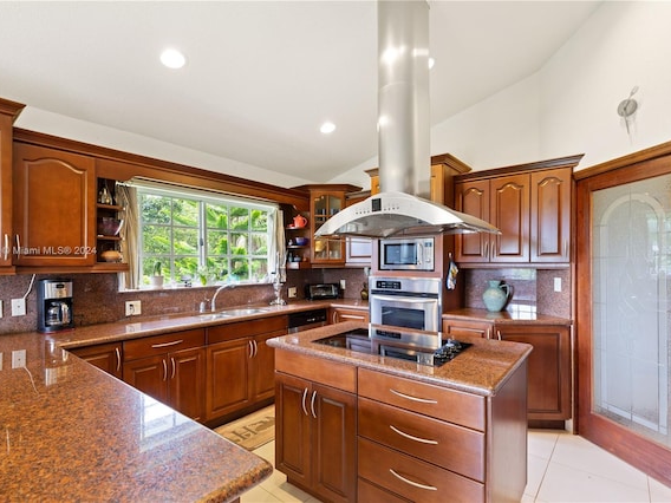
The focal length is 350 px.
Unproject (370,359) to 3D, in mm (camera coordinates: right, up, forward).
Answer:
(167, -528, 1707)

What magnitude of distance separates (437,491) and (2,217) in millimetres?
2731

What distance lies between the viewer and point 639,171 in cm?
245

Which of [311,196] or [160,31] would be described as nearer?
[160,31]

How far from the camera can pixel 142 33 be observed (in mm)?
2077

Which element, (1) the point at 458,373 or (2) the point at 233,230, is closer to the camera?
(1) the point at 458,373

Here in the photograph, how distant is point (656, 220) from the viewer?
2.39 metres

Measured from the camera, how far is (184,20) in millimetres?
2076

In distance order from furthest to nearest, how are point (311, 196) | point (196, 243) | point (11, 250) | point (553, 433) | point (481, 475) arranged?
point (311, 196) → point (196, 243) → point (553, 433) → point (11, 250) → point (481, 475)

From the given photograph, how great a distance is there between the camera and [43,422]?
102 cm

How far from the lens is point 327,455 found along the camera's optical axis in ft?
6.08

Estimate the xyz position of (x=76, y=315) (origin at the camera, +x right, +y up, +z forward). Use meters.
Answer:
(-1.98, -0.49, 2.59)

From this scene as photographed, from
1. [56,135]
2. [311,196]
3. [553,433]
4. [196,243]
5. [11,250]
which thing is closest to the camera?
[11,250]

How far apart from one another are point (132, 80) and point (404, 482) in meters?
2.95

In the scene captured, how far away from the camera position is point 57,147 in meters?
2.31

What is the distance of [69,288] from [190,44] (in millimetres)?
1881

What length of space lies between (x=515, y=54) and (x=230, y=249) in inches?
133

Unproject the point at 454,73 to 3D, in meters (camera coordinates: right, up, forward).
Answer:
(1.09, 1.64, 3.26)

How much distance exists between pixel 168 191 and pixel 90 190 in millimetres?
787

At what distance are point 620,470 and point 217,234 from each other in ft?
12.7

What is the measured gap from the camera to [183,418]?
1054mm

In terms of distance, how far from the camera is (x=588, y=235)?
291 cm

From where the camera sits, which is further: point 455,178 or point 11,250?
point 455,178
